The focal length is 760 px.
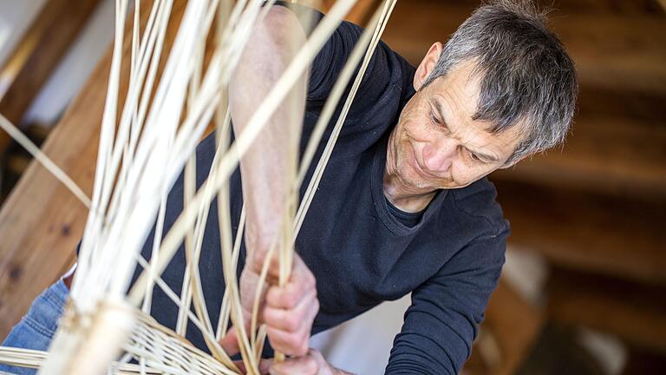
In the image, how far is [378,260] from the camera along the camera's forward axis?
1.15m

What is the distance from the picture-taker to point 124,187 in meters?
0.59

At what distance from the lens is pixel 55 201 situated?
156cm

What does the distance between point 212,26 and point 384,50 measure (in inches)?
21.2

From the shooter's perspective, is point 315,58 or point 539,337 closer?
point 315,58

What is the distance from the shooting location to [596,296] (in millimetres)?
4289

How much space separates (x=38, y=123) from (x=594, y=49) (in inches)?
79.3

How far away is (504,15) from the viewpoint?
3.30ft

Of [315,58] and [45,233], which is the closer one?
[315,58]

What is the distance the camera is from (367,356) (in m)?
2.42

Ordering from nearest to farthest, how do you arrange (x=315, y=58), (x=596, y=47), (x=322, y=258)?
(x=315, y=58)
(x=322, y=258)
(x=596, y=47)

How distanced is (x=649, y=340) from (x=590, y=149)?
5.88 feet

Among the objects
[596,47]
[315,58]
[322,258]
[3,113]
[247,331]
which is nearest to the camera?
[247,331]

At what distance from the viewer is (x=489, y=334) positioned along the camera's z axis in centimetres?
367

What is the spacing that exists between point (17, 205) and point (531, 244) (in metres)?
2.48

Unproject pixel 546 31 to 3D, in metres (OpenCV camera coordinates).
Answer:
(0.28, -0.20, 1.00)

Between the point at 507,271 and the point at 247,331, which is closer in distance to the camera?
the point at 247,331

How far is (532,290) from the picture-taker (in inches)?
170

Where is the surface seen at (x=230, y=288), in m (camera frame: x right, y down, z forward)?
(-0.08, 0.08, 0.62)

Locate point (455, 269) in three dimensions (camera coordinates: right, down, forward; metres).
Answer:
(0.19, 0.13, 1.17)

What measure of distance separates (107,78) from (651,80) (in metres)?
1.44

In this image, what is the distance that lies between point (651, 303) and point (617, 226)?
943mm

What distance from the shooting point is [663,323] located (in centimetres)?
402
